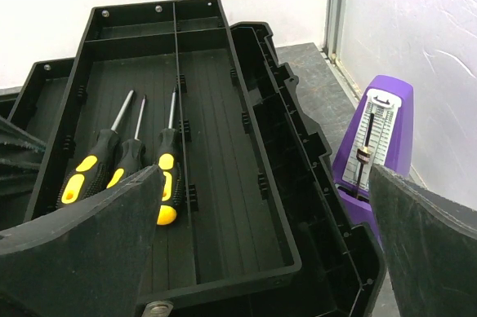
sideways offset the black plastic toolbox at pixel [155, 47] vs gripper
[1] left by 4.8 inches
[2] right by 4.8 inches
1
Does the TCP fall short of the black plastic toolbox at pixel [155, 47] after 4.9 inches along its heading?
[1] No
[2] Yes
2
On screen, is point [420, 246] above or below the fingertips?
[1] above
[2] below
2
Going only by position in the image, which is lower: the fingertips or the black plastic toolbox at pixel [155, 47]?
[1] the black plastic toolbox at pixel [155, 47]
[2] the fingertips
2
